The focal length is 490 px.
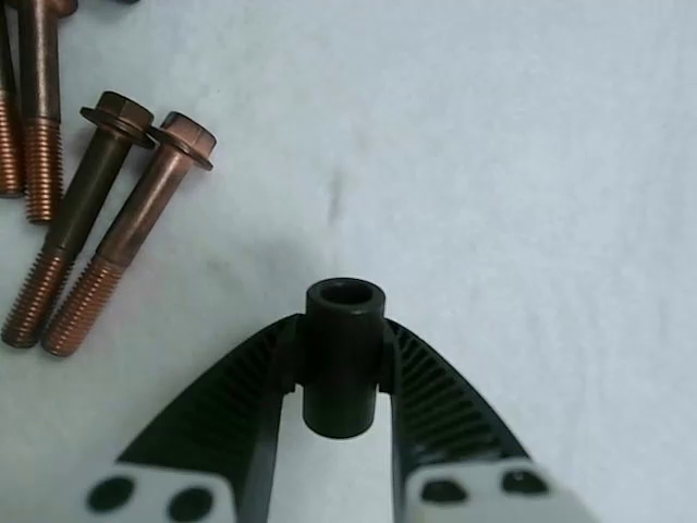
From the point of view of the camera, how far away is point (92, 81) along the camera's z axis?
0.493 ft

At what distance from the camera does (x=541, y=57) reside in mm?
166

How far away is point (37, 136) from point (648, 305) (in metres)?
0.192

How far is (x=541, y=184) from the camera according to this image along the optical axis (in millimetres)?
161

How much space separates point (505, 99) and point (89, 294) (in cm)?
14.1

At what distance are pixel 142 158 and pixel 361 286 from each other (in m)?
0.078

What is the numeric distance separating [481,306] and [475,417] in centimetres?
6.6

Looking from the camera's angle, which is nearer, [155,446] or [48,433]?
[155,446]

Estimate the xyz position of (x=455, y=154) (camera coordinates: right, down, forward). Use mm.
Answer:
(32, -35, 159)

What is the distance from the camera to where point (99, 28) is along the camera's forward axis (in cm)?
15.2

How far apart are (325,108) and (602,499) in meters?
0.151

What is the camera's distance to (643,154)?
16.6cm

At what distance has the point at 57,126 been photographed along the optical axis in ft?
0.460

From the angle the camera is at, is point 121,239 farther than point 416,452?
Yes

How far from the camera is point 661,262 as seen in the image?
0.534 feet

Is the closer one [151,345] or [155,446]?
[155,446]

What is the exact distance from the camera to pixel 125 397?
14.3cm

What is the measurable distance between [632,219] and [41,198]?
0.180 metres

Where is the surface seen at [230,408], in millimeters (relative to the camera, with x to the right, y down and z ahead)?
(-25, 28, 96)

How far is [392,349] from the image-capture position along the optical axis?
0.389 feet

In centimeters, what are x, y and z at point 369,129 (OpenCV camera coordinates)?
(0.4, -4.3, 15.7)
